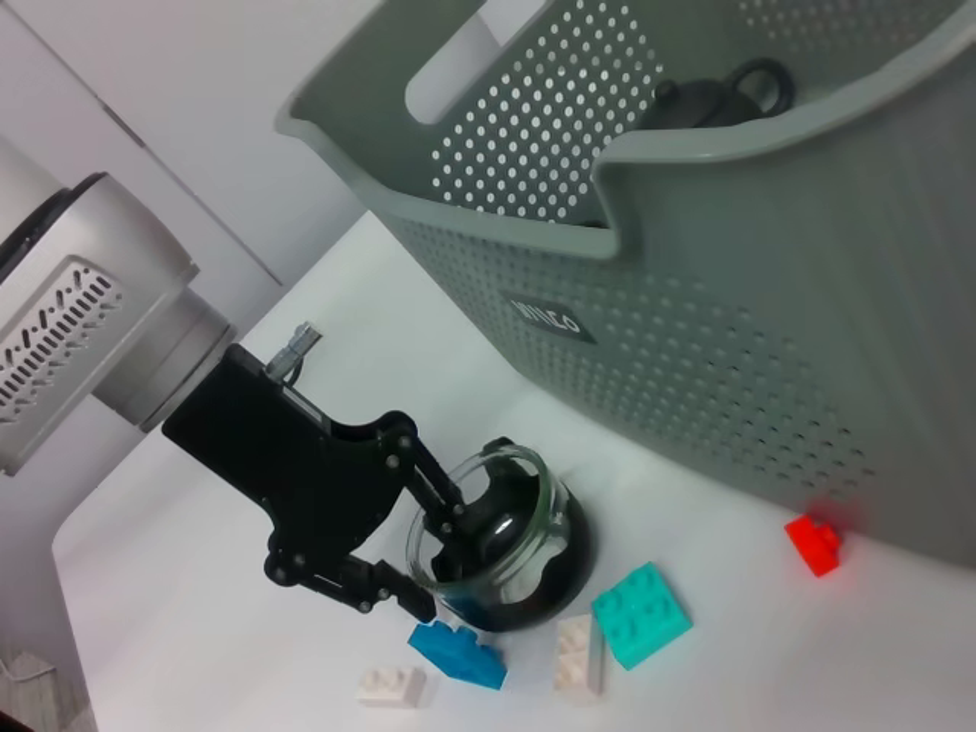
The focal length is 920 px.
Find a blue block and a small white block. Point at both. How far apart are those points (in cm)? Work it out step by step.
Blue block: pixel (638, 613), depth ≈ 36.6 cm
Small white block: pixel (385, 687), depth ≈ 42.9 cm
Offset across the image ≈ 11.8 cm
Depth offset = 42.9 - 36.6 = 6.3 cm
Straight-line distance = √(offset across the image² + depth offset²) = √(11.8² + 6.3²) = 13.4 cm
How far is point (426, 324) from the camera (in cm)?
64.6
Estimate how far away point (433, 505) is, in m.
0.419
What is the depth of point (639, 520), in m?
0.410
